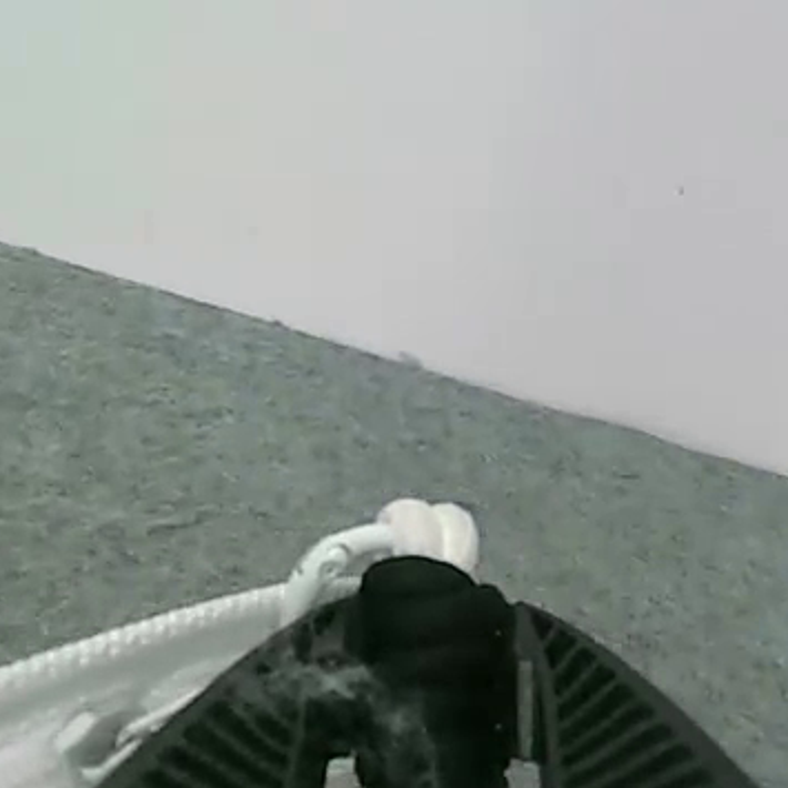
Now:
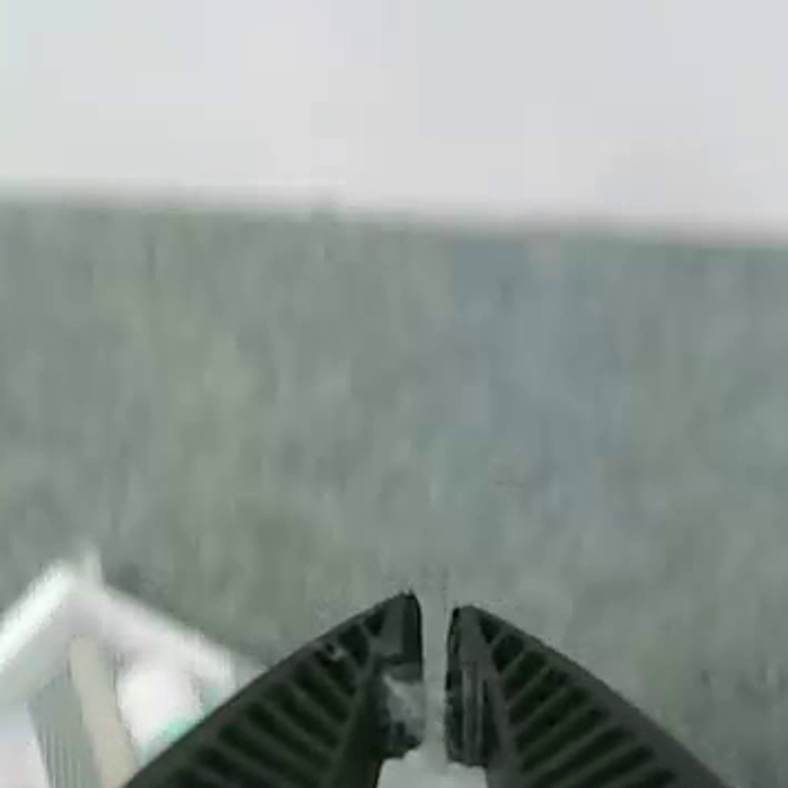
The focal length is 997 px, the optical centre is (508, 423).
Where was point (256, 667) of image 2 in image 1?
hidden
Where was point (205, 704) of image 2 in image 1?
hidden
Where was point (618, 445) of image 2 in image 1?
[639, 617]
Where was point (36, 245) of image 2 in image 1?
[152, 328]
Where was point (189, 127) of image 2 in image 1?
[316, 262]
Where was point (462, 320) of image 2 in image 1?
[516, 478]
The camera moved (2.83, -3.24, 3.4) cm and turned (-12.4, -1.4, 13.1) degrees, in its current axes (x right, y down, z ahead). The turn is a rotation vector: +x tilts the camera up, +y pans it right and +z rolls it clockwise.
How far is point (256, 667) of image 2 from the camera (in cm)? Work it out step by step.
In image 1: hidden, so can't triangulate
Depth by eye ≈ 30.6 cm
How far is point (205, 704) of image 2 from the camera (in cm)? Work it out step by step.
In image 1: hidden, so can't triangulate
Depth by eye ≈ 29.6 cm
